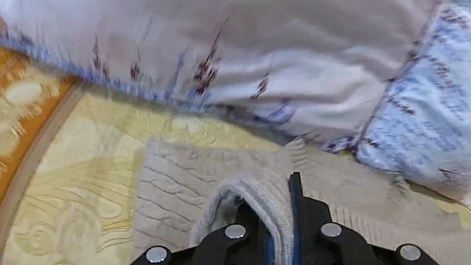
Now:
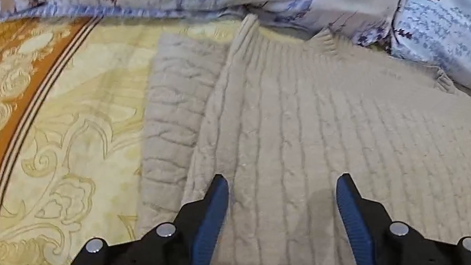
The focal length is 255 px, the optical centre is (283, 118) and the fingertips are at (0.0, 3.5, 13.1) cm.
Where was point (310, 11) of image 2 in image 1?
[289, 123]
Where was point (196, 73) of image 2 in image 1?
[180, 190]
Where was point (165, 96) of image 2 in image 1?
[152, 211]
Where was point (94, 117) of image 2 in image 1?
[84, 207]
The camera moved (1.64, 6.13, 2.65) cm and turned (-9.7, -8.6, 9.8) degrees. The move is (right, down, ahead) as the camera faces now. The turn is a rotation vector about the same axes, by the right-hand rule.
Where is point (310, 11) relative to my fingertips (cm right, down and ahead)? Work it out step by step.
Same point in image 1: (289, 123)
Lens distortion: too large to triangulate
Depth by eye ≈ 23.9 cm
Right of the camera ≈ 2.7 cm
Down from the camera ≈ -10.8 cm
From the fingertips = (right, down, depth) - fingertips = (2.7, -10.8, 23.9) - (0.0, 3.5, 13.1) = (2.7, -14.3, 10.8) cm
Is that point where the fingertips would close? no
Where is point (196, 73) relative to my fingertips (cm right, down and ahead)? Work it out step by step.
Same point in image 1: (180, 190)
Lens distortion: too large to triangulate
Depth by eye ≈ 16.5 cm
Right of the camera ≈ -5.9 cm
Down from the camera ≈ -3.1 cm
From the fingertips = (right, down, depth) - fingertips = (-5.9, -3.1, 16.5) - (0.0, 3.5, 13.1) = (-5.9, -6.6, 3.4) cm
Is that point where the fingertips would close? no
